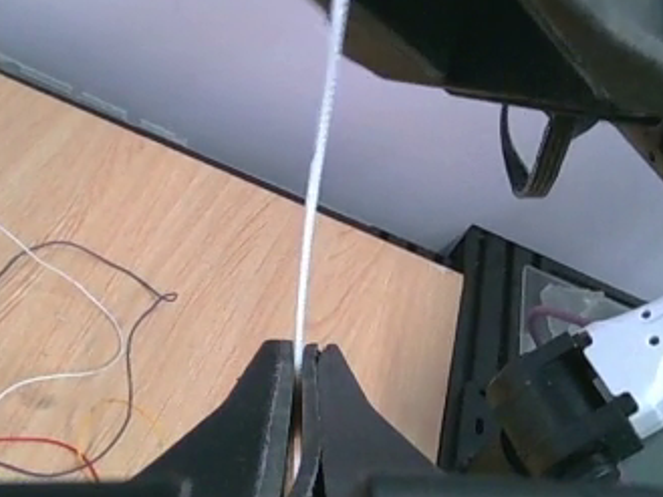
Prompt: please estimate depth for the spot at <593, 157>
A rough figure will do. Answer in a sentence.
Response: In this image, the depth of the spot at <593, 157> is roughly 739 mm.

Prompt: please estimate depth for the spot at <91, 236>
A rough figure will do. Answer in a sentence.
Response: In this image, the depth of the spot at <91, 236> is roughly 622 mm.

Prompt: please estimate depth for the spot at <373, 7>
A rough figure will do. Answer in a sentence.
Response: In this image, the depth of the spot at <373, 7> is roughly 135 mm.

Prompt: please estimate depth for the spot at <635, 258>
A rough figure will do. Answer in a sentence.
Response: In this image, the depth of the spot at <635, 258> is roughly 798 mm.

